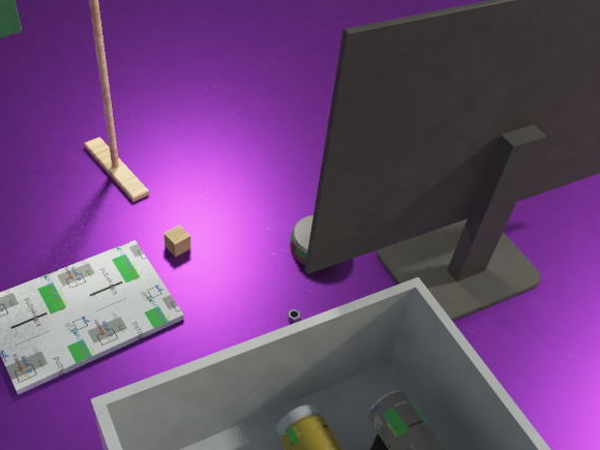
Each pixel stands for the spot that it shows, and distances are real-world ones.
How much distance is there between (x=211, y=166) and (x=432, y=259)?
405mm

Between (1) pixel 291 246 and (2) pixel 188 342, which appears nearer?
(2) pixel 188 342

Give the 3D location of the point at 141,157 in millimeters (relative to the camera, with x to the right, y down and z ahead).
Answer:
(-271, -115, 1191)

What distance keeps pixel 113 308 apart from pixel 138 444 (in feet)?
0.775

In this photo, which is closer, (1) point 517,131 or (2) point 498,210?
(1) point 517,131

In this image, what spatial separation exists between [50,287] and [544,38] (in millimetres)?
719

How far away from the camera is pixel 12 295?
96.4 centimetres

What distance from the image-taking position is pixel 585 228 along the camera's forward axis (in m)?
1.179

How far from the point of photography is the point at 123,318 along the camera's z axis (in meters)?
0.956

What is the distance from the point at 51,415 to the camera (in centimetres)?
86.0

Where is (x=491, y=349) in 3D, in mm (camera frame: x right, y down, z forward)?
(274, 177, 992)

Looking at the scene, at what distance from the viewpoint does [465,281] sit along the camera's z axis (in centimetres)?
105.9

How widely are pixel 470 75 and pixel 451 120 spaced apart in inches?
2.44

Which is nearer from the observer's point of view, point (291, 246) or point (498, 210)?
point (498, 210)

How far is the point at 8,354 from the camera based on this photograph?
0.901 meters

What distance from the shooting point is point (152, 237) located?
1.073m

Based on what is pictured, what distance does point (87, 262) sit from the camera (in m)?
1.016
